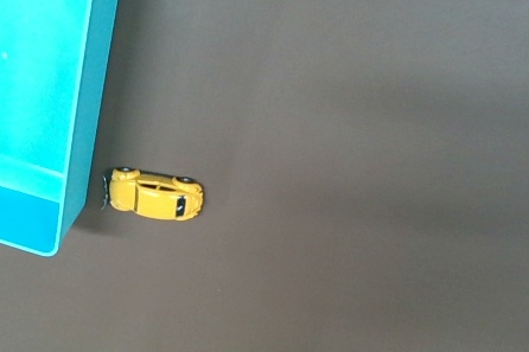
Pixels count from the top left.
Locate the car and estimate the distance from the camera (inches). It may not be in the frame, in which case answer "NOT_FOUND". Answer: (157, 192), 19.6 inches
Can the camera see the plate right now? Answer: no
